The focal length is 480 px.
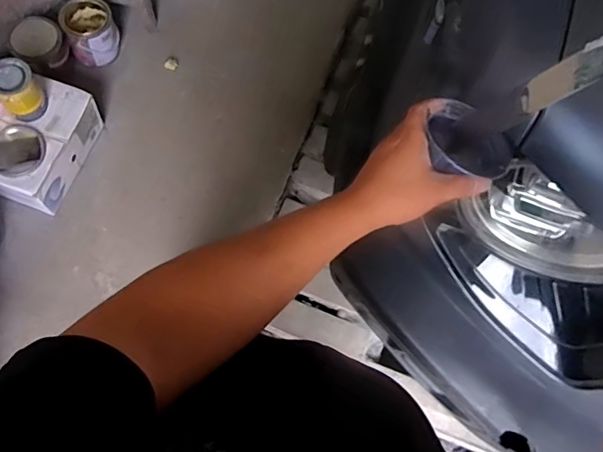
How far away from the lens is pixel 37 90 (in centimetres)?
116.9

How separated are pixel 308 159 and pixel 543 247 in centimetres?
101.6

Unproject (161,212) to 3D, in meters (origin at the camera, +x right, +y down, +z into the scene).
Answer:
(-0.414, -0.041, 1.368)

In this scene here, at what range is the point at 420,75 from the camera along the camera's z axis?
0.768 metres

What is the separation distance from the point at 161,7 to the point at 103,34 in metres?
0.328

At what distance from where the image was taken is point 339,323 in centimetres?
135.2

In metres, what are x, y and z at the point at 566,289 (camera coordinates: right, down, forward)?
(0.338, 0.081, 0.666)

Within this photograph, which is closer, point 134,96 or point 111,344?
point 111,344

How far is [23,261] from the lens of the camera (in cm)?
128.7

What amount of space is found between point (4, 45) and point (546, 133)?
142.3cm

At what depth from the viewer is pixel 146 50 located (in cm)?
151.6

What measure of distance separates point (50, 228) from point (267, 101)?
77.4 centimetres

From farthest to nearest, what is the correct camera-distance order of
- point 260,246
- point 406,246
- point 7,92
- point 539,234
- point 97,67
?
point 97,67 → point 7,92 → point 406,246 → point 539,234 → point 260,246

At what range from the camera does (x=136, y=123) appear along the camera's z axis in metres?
1.505

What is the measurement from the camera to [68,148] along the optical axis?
1238mm

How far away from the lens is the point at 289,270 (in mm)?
387

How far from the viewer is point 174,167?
1.403 meters

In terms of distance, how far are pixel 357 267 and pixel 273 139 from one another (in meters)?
0.756

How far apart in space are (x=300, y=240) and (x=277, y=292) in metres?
0.048

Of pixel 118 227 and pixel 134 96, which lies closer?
pixel 118 227

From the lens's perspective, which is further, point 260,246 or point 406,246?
point 406,246

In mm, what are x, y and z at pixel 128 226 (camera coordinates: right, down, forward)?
(-505, 3, 1333)

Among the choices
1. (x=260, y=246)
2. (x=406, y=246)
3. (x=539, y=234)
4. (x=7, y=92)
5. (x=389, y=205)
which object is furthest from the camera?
(x=7, y=92)
